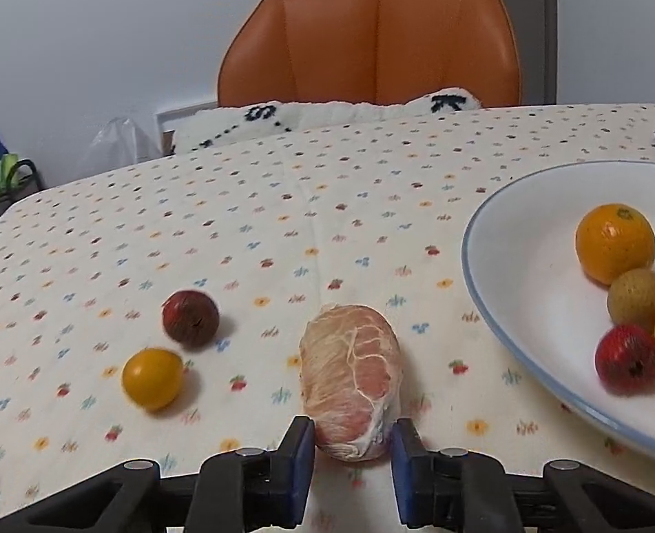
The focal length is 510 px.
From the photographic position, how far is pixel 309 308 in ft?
0.800

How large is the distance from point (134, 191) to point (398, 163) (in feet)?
0.742

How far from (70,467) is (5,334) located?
0.438 ft

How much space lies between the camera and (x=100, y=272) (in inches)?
12.12

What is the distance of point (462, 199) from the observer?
12.30 inches

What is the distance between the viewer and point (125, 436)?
0.189m

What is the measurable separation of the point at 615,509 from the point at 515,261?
0.153 meters

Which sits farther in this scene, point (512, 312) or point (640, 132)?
point (640, 132)

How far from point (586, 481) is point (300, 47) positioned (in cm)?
82.1

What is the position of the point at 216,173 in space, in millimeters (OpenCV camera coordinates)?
(-93, -79, 422)

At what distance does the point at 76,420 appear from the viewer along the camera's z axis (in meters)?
0.200

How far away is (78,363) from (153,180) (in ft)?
0.781

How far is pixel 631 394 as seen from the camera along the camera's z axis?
0.162 metres

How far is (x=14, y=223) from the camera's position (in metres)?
0.423

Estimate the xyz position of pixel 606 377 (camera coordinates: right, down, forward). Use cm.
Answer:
(9.8, 3.8, 15.8)

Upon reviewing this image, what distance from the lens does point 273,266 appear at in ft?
0.917

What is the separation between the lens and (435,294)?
0.239 meters

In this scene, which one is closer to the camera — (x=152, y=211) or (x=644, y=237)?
(x=644, y=237)

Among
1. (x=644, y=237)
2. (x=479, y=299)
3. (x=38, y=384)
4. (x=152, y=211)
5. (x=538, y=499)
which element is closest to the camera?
(x=538, y=499)

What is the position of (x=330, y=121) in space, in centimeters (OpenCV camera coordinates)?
(0.3, -20.7, 71.5)

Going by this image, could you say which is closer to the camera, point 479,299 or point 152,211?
point 479,299

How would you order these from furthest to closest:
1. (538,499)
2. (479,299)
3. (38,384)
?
1. (38,384)
2. (479,299)
3. (538,499)

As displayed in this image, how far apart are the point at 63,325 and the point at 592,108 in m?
0.510
